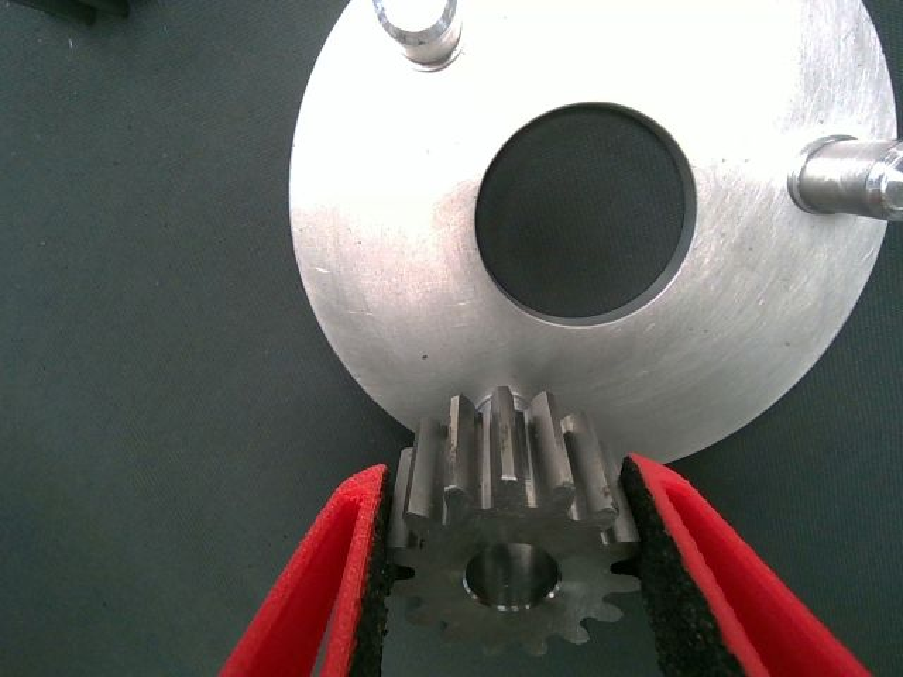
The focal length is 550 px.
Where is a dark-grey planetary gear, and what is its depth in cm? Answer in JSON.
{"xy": [512, 525], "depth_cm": 8.2}
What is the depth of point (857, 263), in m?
0.123
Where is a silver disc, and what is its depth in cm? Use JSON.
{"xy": [741, 81], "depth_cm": 11.3}
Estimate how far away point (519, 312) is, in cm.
13.1
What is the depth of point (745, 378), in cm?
13.5
